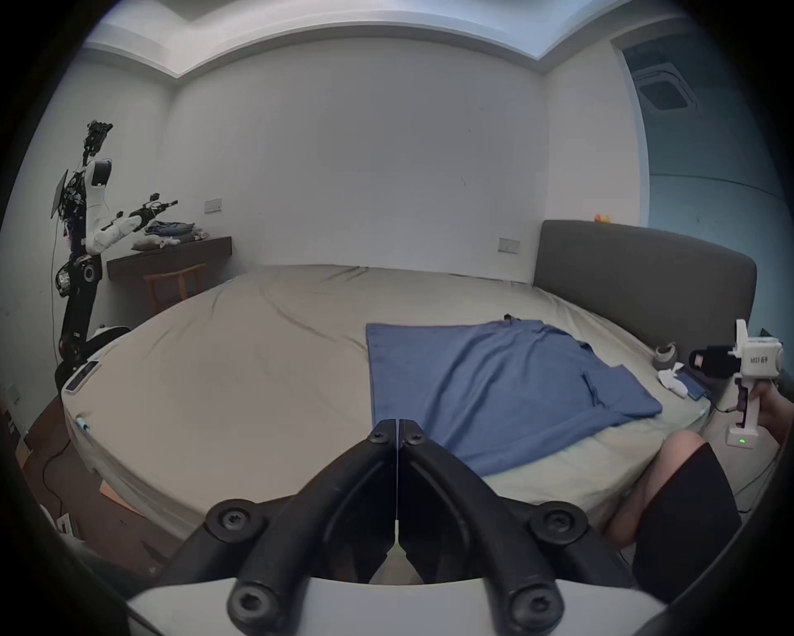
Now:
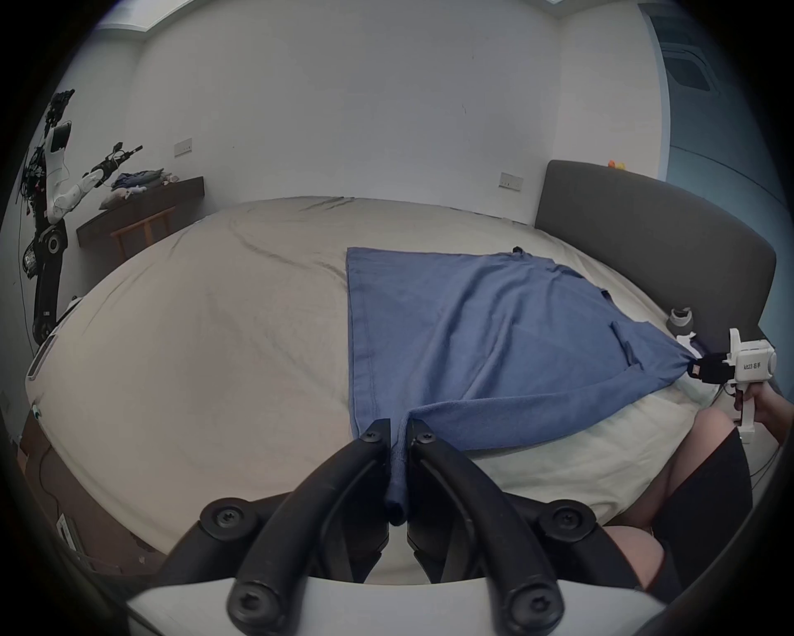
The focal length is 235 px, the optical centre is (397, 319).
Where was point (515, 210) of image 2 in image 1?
[514, 271]
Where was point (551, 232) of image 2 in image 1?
[547, 289]
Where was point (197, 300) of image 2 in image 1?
[249, 360]
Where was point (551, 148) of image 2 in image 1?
[542, 208]
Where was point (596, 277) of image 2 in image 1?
[583, 329]
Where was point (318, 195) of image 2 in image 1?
[336, 264]
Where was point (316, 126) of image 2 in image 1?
[334, 200]
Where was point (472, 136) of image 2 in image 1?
[471, 206]
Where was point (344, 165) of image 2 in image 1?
[359, 237]
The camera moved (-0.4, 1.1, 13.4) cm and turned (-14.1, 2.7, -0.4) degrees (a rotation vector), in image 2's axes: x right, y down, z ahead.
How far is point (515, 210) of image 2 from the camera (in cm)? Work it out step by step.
In image 1: (514, 271)
Lens distortion: too large to triangulate
Estimated depth ≈ 134.7 cm
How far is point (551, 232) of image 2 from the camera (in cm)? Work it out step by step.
In image 1: (547, 289)
Lens distortion: too large to triangulate
Estimated depth ≈ 120.5 cm
